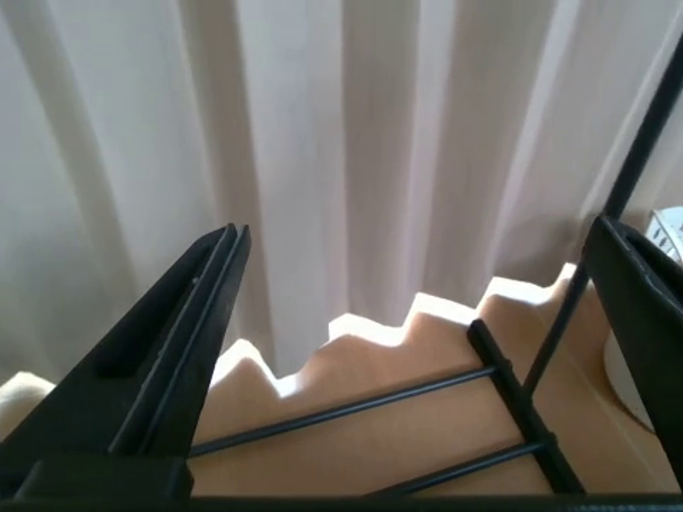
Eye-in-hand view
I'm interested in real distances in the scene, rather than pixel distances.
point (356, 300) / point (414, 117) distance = 445 mm
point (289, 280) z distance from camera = 759 mm
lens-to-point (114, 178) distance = 631 mm
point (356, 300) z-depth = 991 mm
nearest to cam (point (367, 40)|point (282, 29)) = Point (282, 29)
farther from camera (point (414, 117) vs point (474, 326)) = Point (474, 326)
